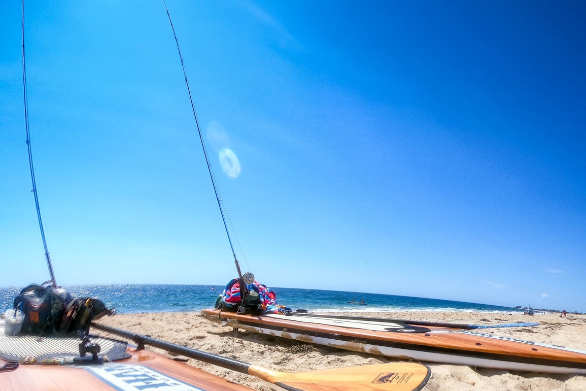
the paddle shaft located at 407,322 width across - 0.03 meters
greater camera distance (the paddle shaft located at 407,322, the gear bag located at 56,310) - The paddle shaft
